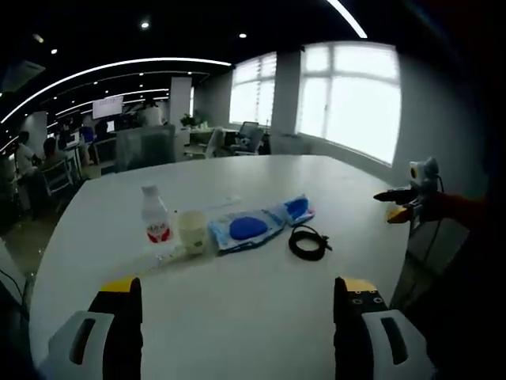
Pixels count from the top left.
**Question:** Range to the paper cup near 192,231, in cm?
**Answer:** Roughly 32.2 cm

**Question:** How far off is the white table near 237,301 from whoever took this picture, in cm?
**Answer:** Roughly 26.4 cm

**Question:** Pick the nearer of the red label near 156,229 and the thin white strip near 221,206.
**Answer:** The red label

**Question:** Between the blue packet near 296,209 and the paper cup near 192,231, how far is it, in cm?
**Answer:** Roughly 32.1 cm

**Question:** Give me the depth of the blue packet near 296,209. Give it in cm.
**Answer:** Roughly 50.5 cm

